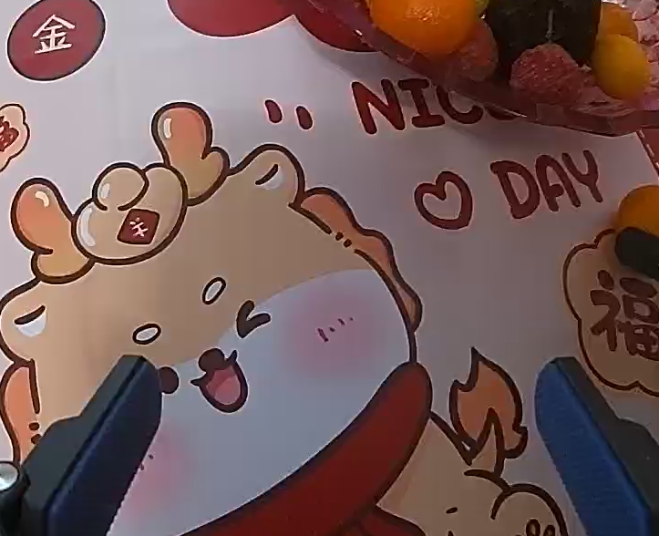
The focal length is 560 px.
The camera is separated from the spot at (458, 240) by 25.2 cm.
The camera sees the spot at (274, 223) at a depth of 23.9 cm.
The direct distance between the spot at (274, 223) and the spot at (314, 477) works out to 10.6 cm.
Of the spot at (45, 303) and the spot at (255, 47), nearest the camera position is the spot at (45, 303).
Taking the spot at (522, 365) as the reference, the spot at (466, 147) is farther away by 3.8 cm.
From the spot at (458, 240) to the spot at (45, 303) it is 18.2 cm.
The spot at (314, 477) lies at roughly 20.4 cm from the camera.
